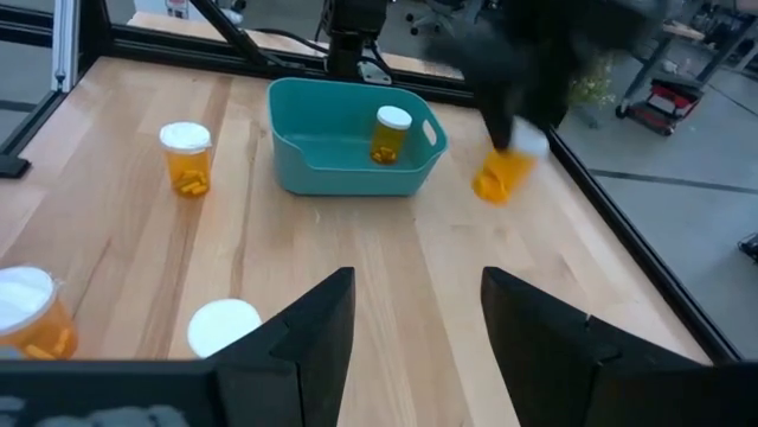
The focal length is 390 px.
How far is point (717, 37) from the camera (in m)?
3.128
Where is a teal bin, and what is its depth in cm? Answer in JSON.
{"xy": [322, 112], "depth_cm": 50.0}
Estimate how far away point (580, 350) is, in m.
0.062
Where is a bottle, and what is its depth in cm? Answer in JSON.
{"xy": [509, 164], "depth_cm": 32.6}
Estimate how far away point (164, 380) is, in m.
0.035
